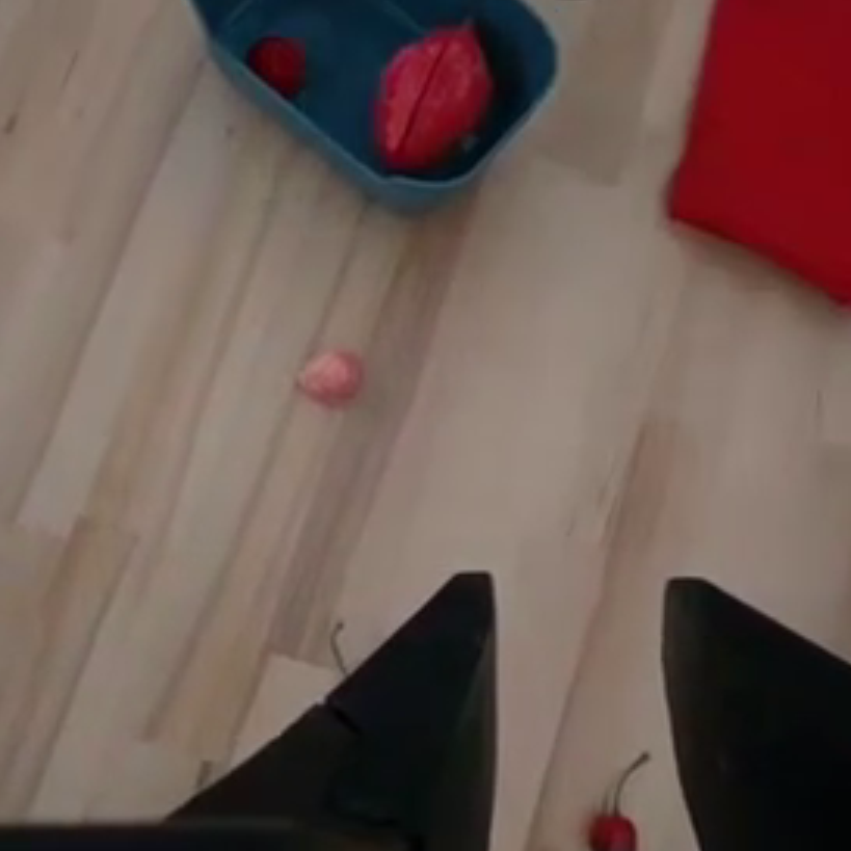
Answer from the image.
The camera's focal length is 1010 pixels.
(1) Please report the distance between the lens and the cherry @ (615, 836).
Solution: 44.5 centimetres
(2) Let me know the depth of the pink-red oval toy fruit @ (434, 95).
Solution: 45.4 centimetres
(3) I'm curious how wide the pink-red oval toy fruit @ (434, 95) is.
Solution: 5.5 centimetres
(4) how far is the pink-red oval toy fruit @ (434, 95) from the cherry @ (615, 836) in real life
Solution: 34.1 centimetres
